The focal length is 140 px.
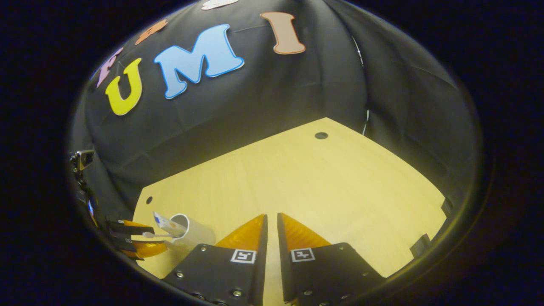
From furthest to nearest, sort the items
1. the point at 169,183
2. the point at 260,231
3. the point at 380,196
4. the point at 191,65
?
1. the point at 169,183
2. the point at 191,65
3. the point at 380,196
4. the point at 260,231

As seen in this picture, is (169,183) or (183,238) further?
(169,183)

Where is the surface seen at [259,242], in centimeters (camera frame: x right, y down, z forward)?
(-1.0, 7.6, 8.7)

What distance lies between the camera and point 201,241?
195 mm

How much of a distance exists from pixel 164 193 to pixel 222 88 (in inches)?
21.48

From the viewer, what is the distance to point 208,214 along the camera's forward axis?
1.011ft

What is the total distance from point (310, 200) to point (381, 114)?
21.90 inches

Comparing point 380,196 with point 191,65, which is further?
point 191,65

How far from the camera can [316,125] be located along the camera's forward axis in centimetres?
59.4

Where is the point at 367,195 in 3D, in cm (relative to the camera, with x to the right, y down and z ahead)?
(21.6, 9.8, 24.3)

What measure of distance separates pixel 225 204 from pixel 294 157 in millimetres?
265

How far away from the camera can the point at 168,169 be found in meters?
0.547

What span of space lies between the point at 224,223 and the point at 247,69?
1.865ft

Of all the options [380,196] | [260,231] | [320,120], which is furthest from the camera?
[320,120]

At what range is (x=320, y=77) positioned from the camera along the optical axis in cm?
49.5

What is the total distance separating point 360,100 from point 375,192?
0.539 metres

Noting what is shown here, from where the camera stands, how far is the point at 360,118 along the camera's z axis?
0.591 metres

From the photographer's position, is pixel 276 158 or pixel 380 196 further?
pixel 276 158

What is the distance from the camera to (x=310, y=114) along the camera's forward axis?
607 mm

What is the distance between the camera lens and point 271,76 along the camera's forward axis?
452 mm

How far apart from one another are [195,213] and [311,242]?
0.360m

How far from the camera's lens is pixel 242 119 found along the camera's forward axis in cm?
53.3

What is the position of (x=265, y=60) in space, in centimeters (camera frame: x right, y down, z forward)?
(-2.7, -42.2, 40.3)
